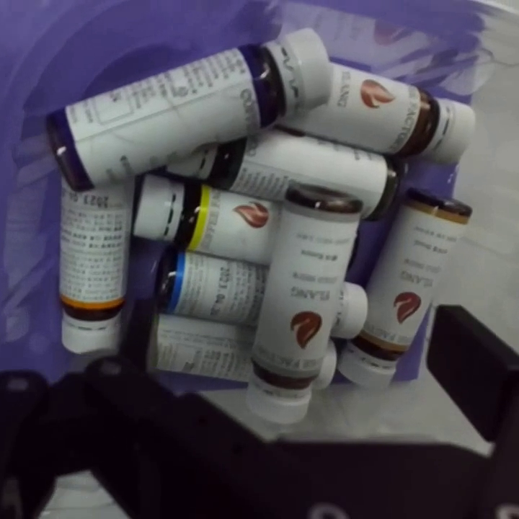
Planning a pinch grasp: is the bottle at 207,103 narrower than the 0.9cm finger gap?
No.
